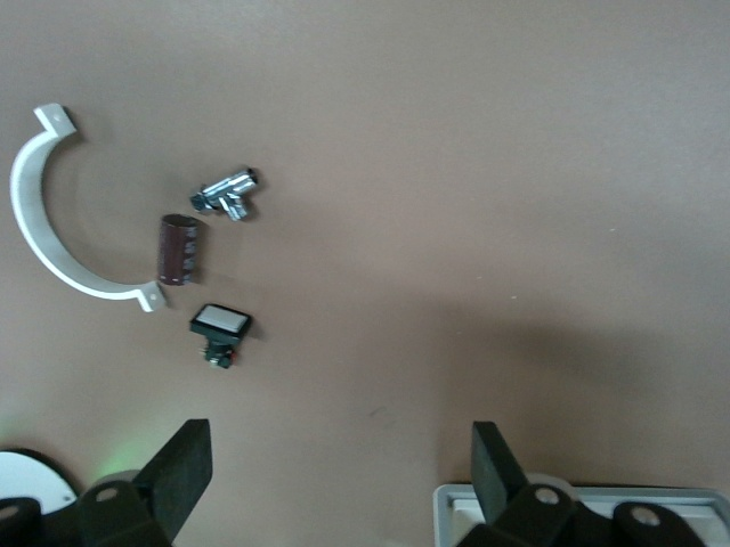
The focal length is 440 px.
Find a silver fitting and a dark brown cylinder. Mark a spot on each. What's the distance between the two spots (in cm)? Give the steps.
Silver fitting: pixel (227, 195), depth ~ 37.5 cm
Dark brown cylinder: pixel (178, 247), depth ~ 39.6 cm
Offset across the image ~ 6.7 cm
Depth offset = 39.6 - 37.5 = 2.1 cm
Distance = sqrt(offset across the image**2 + depth offset**2) = sqrt(6.7**2 + 2.1**2) = 7.0 cm
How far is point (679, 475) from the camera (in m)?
0.434
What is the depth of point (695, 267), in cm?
35.9
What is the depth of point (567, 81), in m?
0.324
